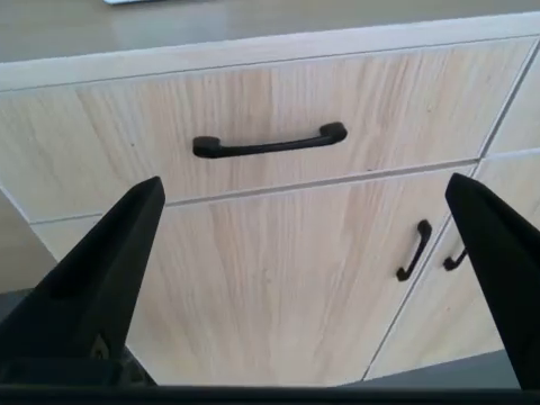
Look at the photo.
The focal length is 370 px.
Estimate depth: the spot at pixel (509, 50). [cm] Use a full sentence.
The camera sees the spot at pixel (509, 50) at a depth of 32.1 cm.
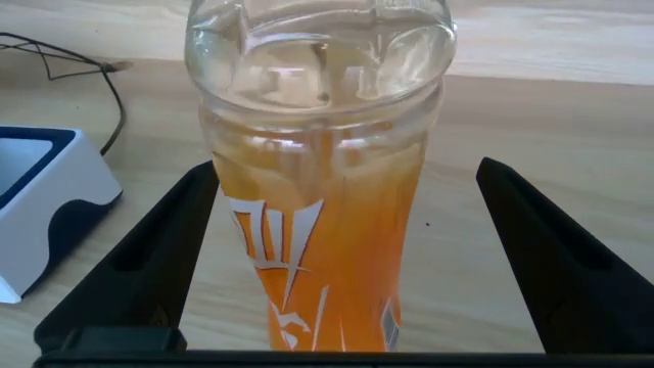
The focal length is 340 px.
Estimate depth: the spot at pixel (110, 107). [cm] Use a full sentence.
The camera sees the spot at pixel (110, 107) at a depth of 43.7 cm.
